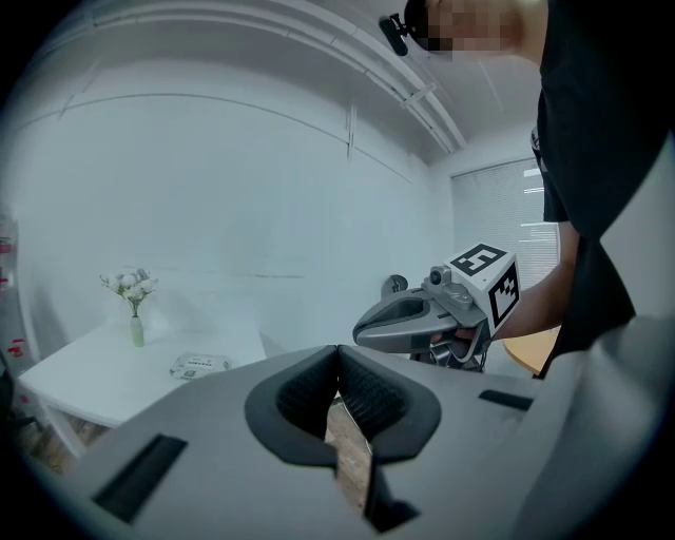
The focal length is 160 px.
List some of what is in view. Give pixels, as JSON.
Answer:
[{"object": "pack", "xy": [198, 367]}]

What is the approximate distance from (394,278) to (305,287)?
0.889m

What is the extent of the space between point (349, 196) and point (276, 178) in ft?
1.955

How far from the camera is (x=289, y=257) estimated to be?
100.2 cm

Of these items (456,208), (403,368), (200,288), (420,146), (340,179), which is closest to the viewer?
(403,368)

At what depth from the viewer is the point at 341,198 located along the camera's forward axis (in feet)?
3.986

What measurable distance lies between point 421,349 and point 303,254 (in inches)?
38.84

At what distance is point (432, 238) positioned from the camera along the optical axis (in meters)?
2.074

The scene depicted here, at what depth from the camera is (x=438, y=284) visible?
184mm

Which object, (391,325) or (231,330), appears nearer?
(391,325)

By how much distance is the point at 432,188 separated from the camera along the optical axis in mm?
2023

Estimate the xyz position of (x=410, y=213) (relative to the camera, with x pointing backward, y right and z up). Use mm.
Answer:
(-1754, 854, 668)

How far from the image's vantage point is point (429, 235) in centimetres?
201.9

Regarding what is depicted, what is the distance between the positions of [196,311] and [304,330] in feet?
2.245

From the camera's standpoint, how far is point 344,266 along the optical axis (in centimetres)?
124.0

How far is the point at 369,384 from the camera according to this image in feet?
0.246

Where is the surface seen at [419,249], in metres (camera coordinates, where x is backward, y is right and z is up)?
(-1.858, 0.997, 0.249)

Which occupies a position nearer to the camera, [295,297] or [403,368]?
[403,368]
